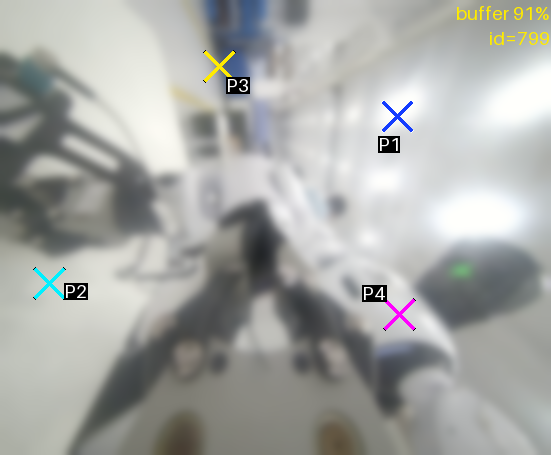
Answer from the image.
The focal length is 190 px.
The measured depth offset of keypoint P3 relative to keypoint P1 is 112 centimetres.
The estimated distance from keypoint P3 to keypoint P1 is 480 centimetres.
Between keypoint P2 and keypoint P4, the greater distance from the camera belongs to keypoint P4.
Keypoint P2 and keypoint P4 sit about 58 centimetres from each other.
